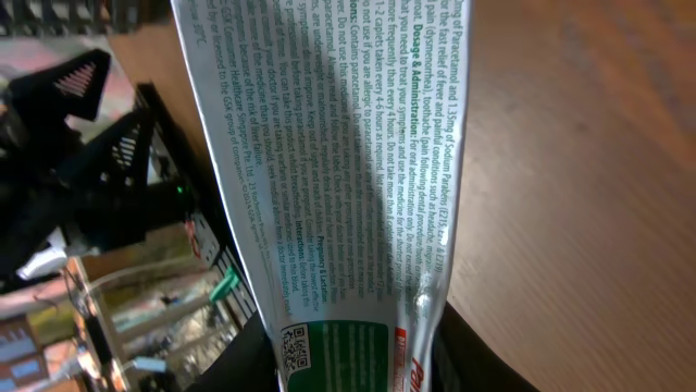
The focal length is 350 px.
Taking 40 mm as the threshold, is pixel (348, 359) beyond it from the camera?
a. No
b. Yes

b

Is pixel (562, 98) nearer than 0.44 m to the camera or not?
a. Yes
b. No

a

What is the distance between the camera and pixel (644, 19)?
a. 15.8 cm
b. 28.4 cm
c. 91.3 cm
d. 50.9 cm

a

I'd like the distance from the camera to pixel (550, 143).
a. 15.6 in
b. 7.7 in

b

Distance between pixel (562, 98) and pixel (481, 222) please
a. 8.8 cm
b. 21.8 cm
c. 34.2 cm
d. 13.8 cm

a

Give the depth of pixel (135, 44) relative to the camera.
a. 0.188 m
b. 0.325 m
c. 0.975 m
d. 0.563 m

d

